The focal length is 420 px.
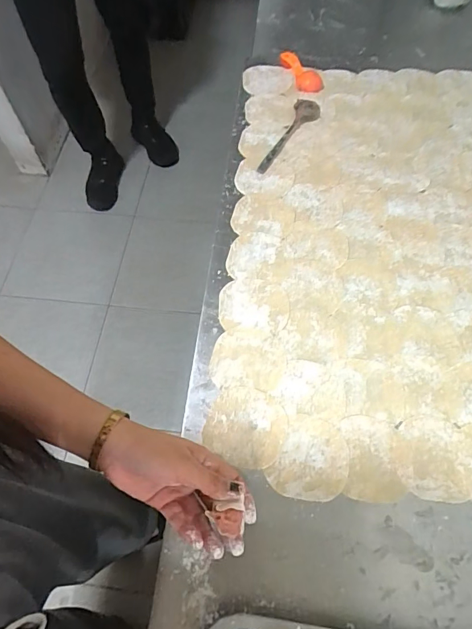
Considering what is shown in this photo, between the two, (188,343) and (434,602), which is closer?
(434,602)

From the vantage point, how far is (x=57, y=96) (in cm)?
149.0

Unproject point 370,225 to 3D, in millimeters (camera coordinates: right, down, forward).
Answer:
(179, -119, 552)

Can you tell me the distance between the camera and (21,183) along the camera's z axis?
5.769 ft

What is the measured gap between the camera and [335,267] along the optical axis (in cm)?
52.9

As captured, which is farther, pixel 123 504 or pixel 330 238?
pixel 123 504

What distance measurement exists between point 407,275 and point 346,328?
0.11 metres

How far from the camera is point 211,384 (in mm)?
464

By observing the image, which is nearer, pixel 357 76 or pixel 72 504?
pixel 72 504

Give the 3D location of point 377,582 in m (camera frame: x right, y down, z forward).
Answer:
(0.127, 0.242, 0.377)

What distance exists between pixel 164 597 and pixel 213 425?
0.513 ft

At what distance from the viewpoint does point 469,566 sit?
0.38m

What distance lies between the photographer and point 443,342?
0.48 m

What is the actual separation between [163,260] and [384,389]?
1187mm

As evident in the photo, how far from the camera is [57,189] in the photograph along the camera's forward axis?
1698 millimetres

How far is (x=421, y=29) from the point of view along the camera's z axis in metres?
0.72

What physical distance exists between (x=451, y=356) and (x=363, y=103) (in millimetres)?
426

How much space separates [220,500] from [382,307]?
29.2 cm

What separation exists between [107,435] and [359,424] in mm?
254

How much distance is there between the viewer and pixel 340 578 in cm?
37.9

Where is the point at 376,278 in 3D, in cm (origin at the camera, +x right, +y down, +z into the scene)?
(17.6, -4.5, 52.0)

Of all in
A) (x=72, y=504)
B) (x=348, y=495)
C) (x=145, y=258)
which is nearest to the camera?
(x=348, y=495)

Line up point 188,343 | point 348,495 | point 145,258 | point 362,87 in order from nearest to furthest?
1. point 348,495
2. point 362,87
3. point 188,343
4. point 145,258
